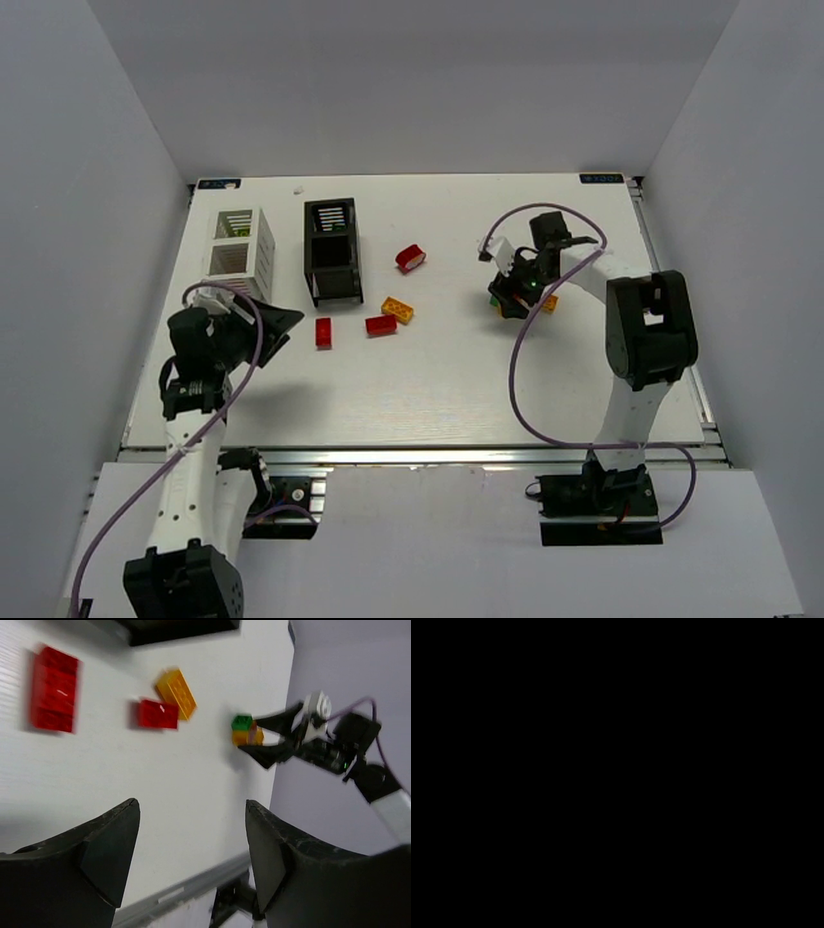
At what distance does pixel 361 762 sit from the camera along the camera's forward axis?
44.0 cm

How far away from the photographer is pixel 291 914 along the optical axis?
0.075 meters

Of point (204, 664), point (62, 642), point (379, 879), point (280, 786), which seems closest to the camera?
point (379, 879)

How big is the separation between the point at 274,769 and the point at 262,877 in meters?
0.760

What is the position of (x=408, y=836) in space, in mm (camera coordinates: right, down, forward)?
(354, 101, 425)

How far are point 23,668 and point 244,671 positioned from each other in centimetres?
43.0

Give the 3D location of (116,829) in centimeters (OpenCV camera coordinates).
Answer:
(-3.7, 2.3, 10.9)

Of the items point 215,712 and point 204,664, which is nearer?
point 204,664

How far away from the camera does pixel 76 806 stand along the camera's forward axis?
24.8cm

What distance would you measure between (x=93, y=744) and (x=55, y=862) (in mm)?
211

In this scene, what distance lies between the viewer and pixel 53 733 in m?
0.220

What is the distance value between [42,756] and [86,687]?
0.253 feet

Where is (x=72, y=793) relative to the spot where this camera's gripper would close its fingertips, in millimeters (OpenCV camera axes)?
(-119, -1, 94)

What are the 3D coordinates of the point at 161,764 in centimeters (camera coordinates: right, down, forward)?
(-5.4, -1.6, 34.9)

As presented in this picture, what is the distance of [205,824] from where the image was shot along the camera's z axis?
48.1 cm

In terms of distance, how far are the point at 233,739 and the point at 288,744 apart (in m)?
0.122

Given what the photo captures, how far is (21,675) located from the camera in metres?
0.193

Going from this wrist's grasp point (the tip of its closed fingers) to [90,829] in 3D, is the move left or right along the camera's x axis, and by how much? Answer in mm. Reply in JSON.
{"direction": "left", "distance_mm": 37}

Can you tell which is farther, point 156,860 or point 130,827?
point 156,860

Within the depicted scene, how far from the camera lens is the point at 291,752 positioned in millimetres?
470

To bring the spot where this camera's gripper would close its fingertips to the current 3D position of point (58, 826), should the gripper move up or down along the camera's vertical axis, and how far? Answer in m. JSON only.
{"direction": "down", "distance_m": 0.031}

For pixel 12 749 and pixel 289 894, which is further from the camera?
pixel 12 749

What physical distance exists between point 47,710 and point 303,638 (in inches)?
35.20

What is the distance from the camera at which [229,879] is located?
613mm

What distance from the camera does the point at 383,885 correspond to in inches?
1.60

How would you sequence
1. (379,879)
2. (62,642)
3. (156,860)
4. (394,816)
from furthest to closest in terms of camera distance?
(394,816), (156,860), (62,642), (379,879)

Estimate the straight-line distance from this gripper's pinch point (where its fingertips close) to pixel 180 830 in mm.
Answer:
274
